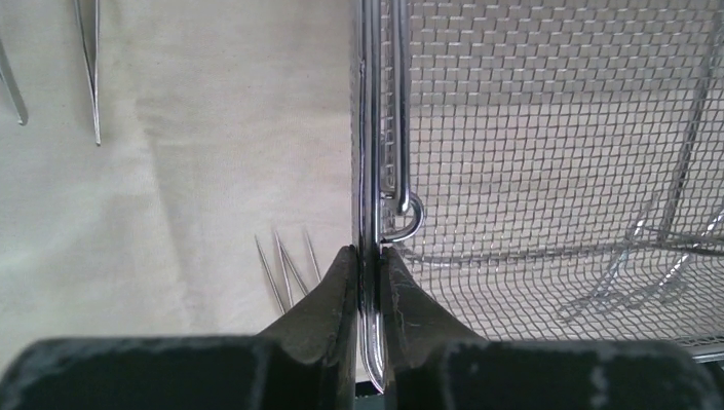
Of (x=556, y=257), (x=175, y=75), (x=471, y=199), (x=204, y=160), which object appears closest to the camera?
(x=175, y=75)

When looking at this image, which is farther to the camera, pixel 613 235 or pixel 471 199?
pixel 613 235

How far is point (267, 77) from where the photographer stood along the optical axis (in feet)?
0.691

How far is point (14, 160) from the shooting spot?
21.0cm

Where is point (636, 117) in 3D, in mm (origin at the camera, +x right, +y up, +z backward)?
(175, 56, -274)

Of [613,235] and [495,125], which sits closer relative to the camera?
[495,125]

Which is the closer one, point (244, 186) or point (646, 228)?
point (244, 186)

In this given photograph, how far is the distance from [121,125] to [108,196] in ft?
0.147

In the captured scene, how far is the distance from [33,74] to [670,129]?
0.359 meters

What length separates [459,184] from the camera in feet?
0.883

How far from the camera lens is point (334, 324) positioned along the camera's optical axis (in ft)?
0.267

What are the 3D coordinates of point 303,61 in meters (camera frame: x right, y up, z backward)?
(-0.028, 0.068, -0.209)

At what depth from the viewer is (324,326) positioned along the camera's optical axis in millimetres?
81

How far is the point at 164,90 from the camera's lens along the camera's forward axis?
204mm

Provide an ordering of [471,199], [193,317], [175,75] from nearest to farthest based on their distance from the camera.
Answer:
[175,75], [471,199], [193,317]

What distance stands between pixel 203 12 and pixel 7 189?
0.437 ft

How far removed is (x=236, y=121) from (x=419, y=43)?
0.322ft

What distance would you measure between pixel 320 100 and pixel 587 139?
0.175 metres

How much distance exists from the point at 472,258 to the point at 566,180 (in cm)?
8.3

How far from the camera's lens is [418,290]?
0.334 feet

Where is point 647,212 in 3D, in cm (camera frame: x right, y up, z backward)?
(21.6, -0.6, -32.6)

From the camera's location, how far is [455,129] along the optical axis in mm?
246

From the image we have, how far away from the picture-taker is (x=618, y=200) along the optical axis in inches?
12.35
